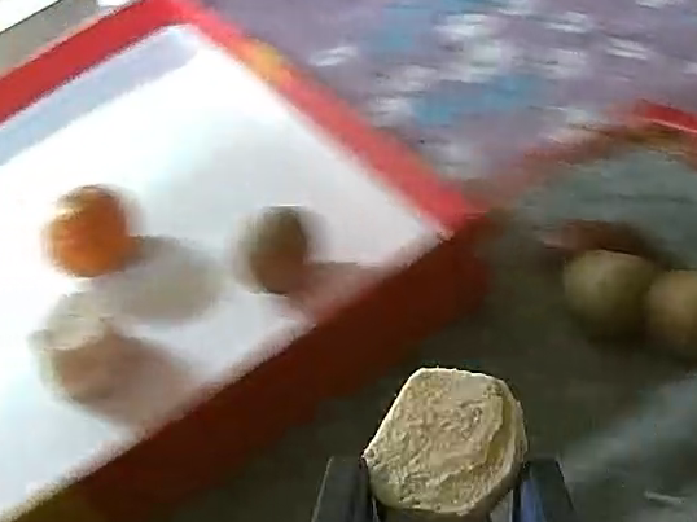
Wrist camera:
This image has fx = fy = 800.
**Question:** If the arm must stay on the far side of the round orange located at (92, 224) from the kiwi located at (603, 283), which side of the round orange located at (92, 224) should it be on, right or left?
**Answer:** left

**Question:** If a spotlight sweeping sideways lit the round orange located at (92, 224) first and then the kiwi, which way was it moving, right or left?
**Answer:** right

